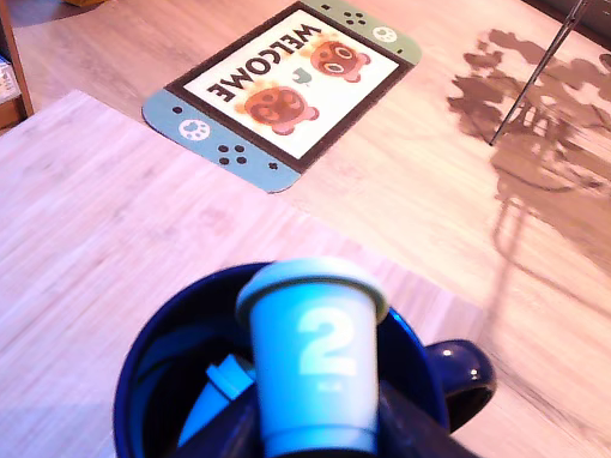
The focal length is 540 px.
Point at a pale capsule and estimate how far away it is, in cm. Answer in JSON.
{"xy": [315, 353], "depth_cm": 11.0}
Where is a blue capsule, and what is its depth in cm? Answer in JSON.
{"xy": [217, 395], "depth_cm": 16.6}
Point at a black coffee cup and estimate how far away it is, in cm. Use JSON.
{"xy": [152, 383], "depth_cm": 14.3}
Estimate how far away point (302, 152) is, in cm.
135.5
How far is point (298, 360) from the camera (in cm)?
11.1
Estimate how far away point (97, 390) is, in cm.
22.3
